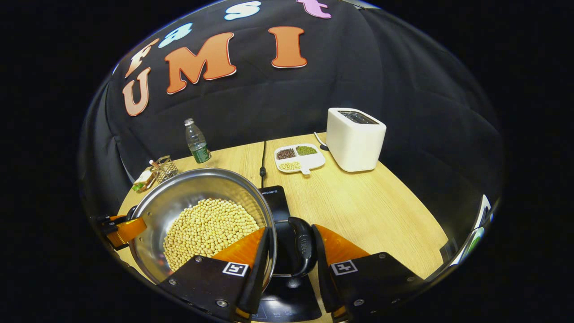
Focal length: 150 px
distant one of the point at 325,68, the pot at 197,215 ... The point at 325,68
less depth (the point at 366,136 vs the point at 201,202) ... The point at 201,202
the point at 258,102 rearward offset from the point at 369,256 ... 54 centimetres
